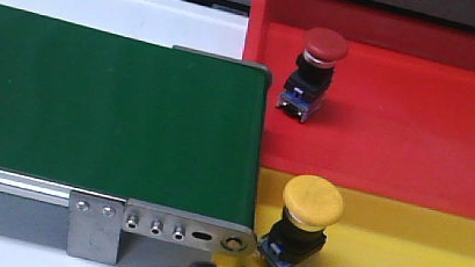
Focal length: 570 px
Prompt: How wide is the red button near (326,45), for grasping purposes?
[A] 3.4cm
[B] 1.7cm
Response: A

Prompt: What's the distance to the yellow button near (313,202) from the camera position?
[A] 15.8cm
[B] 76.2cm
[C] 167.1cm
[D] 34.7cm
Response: D

